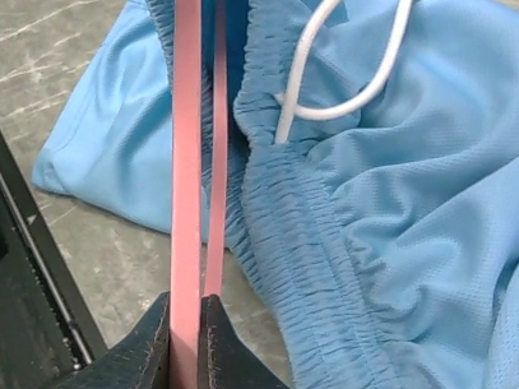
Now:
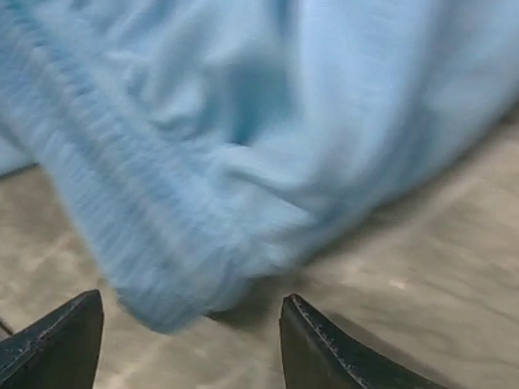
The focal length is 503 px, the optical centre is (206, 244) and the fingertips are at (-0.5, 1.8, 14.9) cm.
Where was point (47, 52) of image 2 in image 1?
[295, 202]
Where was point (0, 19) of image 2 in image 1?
[277, 162]
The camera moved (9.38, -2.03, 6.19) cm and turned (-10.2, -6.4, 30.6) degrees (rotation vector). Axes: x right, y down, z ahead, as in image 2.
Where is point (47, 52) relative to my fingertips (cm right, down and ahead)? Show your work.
In image 1: (295, 202)
Lens distortion: small
Without the rotation = (295, 202) rotated by (10.2, 6.4, -30.6) degrees = (296, 54)
Disparity in x = 296 − 47 = 249 px
Pixels from centre = 296 − 206 = 90 px
Depth = (focal length × move right − pixels from centre × move ahead) / disparity = (503 × 9.38 − 90 × 6.19) / 249 = (4718.14 − 557.1) / 249 = 4161.04 / 249 = 16.7 cm
Right of the camera = (x − centre x) × depth / focal length = (47 − 206) × 16.7 / 503 = -5.3 cm
Down from the camera = (y − centre y) × depth / focal length = (52 − 244) × 16.7 / 503 = -6.4 cm
From the fingertips = (right, down, depth) − fingertips = (-5.3, -6.4, 16.7) − (-0.5, 1.8, 14.9) = (-4.8, -8.2, 1.8) cm
Between the fingers? no
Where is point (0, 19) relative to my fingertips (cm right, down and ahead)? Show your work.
In image 1: (277, 162)
Lens distortion: small
Without the rotation = (277, 162) rotated by (10.2, 6.4, -30.6) degrees = (258, 26)
Disparity in x = 258 − 0 = 258 px
Pixels from centre = 258 − 206 = 52 px
Depth = (focal length × move right − pixels from centre × move ahead) / disparity = (503 × 9.38 − 52 × 6.19) / 258 = (4718.14 − 321.88) / 258 = 4396.26 / 258 = 17.0 cm
Right of the camera = (x − centre x) × depth / focal length = (0 − 206) × 17.0 / 503 = -7.0 cm
Down from the camera = (y − centre y) × depth / focal length = (19 − 244) × 17.0 / 503 = -7.6 cm
From the fingertips = (right, down, depth) − fingertips = (-7.0, -7.6, 17.0) − (-0.5, 1.8, 14.9) = (-6.5, -9.4, 2.1) cm
Between the fingers? no
